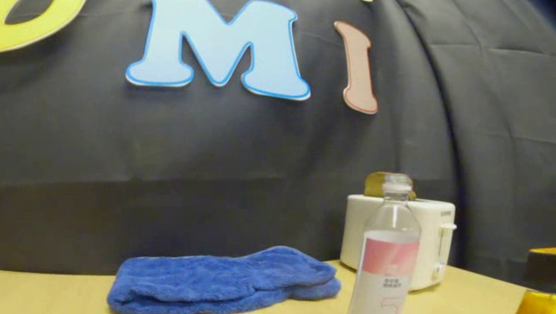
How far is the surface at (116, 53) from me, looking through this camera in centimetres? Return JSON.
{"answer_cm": 43.6}

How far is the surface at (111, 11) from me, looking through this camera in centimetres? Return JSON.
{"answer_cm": 44.0}

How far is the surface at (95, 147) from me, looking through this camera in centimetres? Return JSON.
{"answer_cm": 39.9}

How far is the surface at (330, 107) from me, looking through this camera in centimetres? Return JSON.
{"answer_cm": 66.0}

